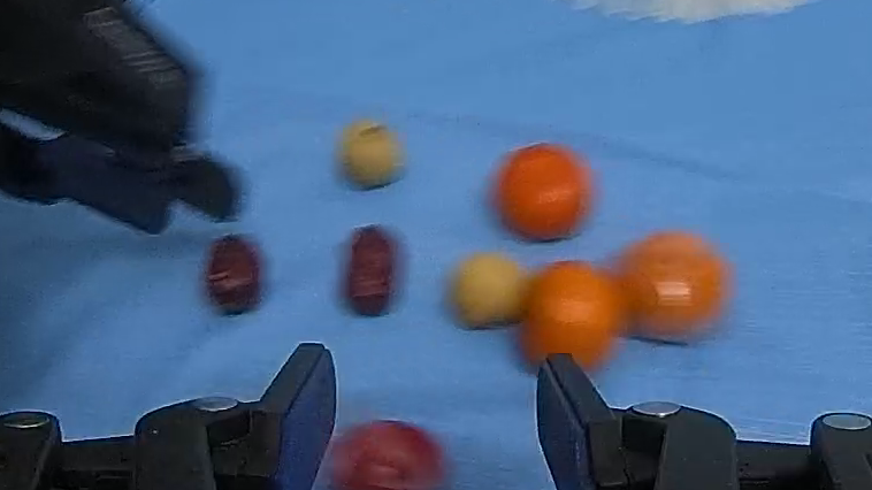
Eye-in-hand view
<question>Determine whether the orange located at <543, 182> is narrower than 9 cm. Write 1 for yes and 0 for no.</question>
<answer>1</answer>
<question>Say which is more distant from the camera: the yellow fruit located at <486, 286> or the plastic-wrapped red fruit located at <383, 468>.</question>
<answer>yellow fruit</answer>
